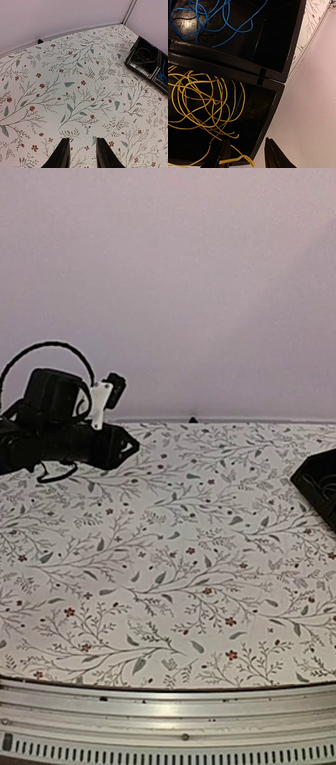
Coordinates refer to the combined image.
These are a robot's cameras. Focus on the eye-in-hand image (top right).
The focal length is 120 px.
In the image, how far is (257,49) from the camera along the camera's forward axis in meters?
0.184

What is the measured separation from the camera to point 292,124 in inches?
9.17

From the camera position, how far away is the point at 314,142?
0.177 m

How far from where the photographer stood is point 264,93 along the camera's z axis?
141 millimetres

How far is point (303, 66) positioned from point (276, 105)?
22.0 cm

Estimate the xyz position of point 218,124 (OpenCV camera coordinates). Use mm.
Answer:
(-54, 66, 184)

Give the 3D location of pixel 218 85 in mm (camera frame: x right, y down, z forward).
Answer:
(-48, 3, 170)

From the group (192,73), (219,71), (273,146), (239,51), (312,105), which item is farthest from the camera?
(312,105)

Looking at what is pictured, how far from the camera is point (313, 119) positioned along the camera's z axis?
20.6cm

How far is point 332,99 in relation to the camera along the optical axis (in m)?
0.197

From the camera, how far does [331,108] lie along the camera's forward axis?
0.190m

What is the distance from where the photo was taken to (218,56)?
9.1 cm

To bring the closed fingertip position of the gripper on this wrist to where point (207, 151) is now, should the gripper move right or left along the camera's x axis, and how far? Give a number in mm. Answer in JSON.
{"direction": "left", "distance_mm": 50}

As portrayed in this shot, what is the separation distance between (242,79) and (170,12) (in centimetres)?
12.6

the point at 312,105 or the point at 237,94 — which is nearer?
the point at 237,94

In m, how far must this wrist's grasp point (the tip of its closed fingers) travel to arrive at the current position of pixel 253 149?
0.052

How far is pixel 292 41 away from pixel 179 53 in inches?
4.44

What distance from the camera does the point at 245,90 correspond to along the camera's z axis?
0.182m

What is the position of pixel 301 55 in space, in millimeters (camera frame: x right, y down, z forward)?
(128, -73, 283)

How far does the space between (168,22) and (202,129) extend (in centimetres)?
16.7

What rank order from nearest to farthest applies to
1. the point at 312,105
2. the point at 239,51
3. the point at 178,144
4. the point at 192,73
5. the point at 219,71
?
the point at 219,71
the point at 178,144
the point at 192,73
the point at 239,51
the point at 312,105

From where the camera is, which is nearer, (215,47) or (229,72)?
(229,72)

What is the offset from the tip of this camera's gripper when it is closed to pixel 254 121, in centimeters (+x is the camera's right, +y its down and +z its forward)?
(0.7, -0.5, 5.1)

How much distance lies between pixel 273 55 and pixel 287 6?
0.244ft

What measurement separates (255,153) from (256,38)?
0.170 m

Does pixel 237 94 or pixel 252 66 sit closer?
pixel 252 66

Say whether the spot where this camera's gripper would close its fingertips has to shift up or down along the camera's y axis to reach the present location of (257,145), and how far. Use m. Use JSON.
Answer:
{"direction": "down", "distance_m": 0.025}
